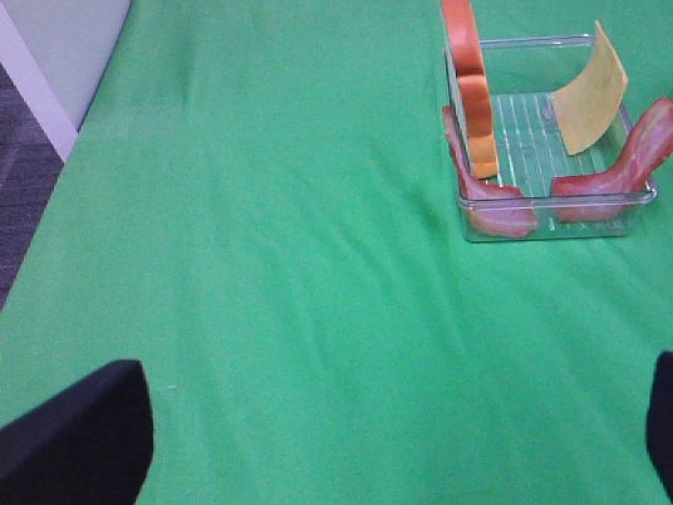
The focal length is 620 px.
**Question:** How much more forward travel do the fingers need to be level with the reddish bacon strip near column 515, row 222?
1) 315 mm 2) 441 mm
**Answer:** 1

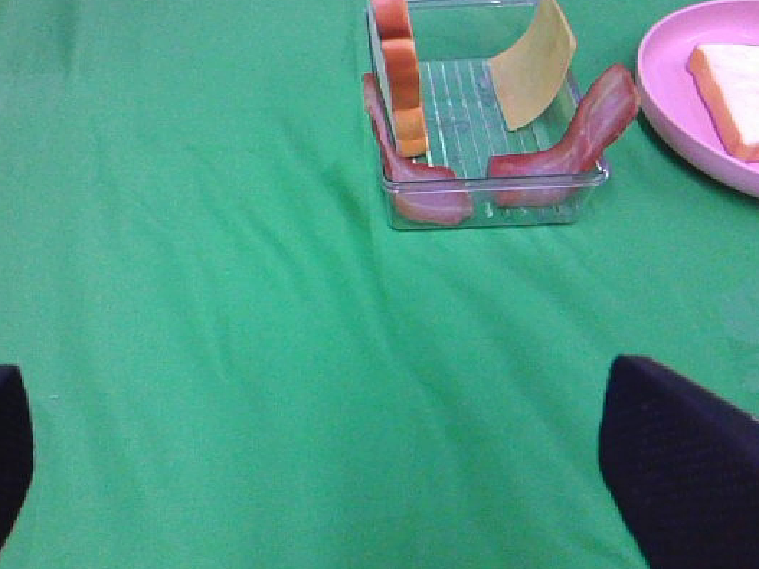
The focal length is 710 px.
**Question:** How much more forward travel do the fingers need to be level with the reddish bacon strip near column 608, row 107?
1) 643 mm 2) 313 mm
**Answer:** 2

